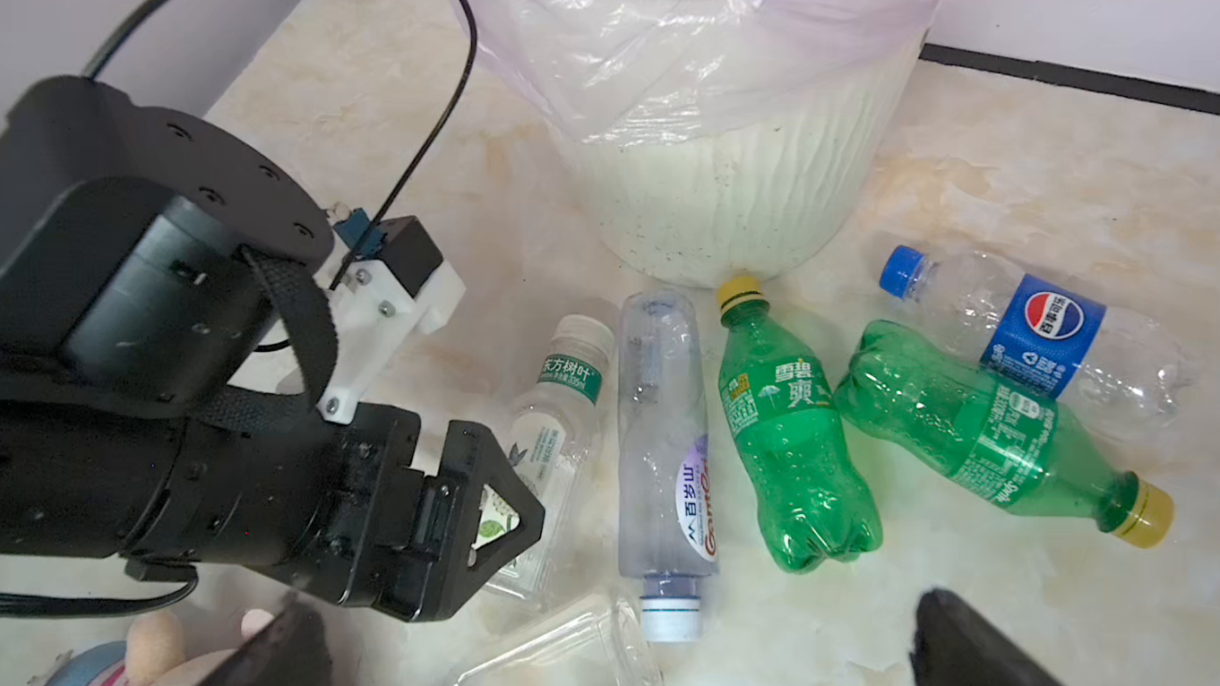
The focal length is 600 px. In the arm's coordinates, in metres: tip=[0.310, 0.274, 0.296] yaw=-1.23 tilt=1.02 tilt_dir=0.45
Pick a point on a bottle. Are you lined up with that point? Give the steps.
Bottle: at (819, 518)
Spot straight below the gripper: (696, 658)
Offset right in the image ≈ 0.069 m
Offset up in the image ≈ 0.056 m
Image right, in the arm's axes = (cos(yaw), sin(yaw)) = (cos(-1.23), sin(-1.23)) = (0.334, -0.942)
Image up, in the arm's axes = (-sin(yaw), cos(yaw)) = (0.942, 0.334)
Move = offset right × image right + offset up × image up = 0.069 × (0.334, -0.942) + 0.056 × (0.942, 0.334) = (0.076, -0.046) m
Goal = tip + move = (0.310, 0.274) + (0.076, -0.046) = (0.386, 0.228) m
Length of the move = √(0.076² + (-0.046)²) = 0.089 m
Lined up (within 0.02 m)? 0.089 ≥ 0.02, so no
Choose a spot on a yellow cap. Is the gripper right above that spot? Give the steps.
Yellow cap: at (1141, 528)
Spot straight below the gripper: (696, 658)
Offset right in the image ≈ 0.224 m
Offset up in the image ≈ 0.049 m
Image right, in the arm's axes = (cos(yaw), sin(yaw)) = (cos(-1.23), sin(-1.23)) = (0.334, -0.942)
Image up, in the arm's axes = (-sin(yaw), cos(yaw)) = (0.942, 0.334)
Move = offset right × image right + offset up × image up = 0.224 × (0.334, -0.942) + 0.049 × (0.942, 0.334) = (0.121, -0.195) m
Goal = tip + move = (0.310, 0.274) + (0.121, -0.195) = (0.431, 0.079) m
Length of the move = √(0.121² + (-0.195)²) = 0.229 m
Lined up (within 0.02 m)? 0.229 ≥ 0.02, so no
